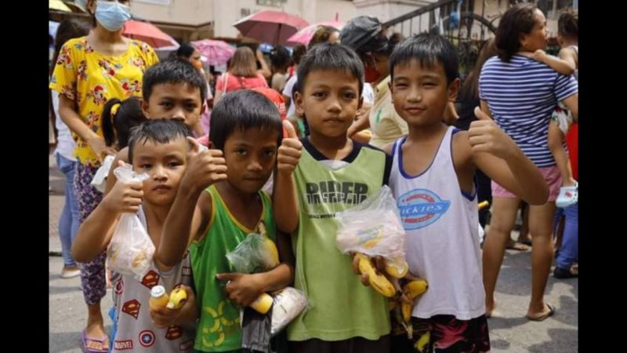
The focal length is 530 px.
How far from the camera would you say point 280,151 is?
1.74m

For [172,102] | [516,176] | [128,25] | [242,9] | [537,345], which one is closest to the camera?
[516,176]

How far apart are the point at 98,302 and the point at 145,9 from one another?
19.0m

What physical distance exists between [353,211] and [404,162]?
0.34 meters

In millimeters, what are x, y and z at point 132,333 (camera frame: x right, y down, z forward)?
(-693, 600, 2020)

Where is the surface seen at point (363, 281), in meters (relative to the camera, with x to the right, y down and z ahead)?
(0.17, 0.36, 1.81)

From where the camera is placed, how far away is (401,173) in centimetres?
206

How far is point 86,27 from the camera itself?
14.3 feet

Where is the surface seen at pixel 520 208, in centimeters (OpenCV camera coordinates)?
(244, 37, 623)

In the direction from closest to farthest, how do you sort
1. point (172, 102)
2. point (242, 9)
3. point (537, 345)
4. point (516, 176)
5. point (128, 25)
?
point (516, 176) → point (172, 102) → point (537, 345) → point (128, 25) → point (242, 9)

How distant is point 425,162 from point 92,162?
2.10 meters

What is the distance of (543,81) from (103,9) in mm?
2821

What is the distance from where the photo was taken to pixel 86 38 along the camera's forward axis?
3.14 m

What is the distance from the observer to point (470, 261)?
1.97m

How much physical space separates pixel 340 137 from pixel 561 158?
85.6 inches

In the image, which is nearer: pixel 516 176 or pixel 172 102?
pixel 516 176

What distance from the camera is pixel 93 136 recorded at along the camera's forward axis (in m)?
2.96

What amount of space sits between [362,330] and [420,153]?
711 millimetres

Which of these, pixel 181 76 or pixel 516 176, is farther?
pixel 181 76

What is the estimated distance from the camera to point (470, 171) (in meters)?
2.02

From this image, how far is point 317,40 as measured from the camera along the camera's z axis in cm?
464

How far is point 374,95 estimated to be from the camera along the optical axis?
11.7 feet

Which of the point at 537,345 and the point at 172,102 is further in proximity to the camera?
the point at 537,345
